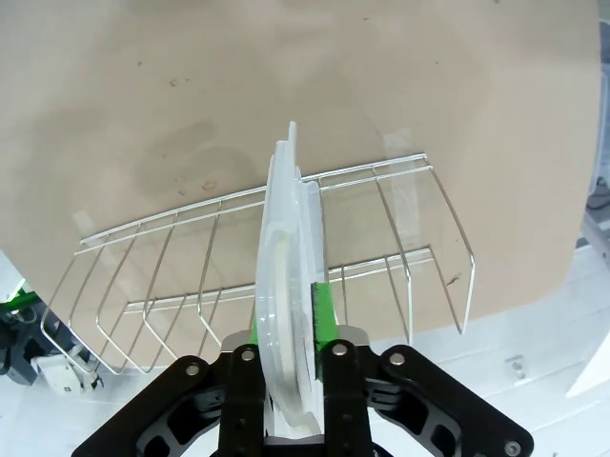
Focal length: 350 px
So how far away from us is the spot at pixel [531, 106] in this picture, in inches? 7.5 inches
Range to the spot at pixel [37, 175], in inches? 9.2 inches
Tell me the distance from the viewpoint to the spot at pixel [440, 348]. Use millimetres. 1390 millimetres
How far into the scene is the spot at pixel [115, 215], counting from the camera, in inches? 10.0 inches
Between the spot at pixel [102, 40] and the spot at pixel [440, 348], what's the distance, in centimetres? 154.5 centimetres
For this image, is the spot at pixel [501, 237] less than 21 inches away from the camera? Yes
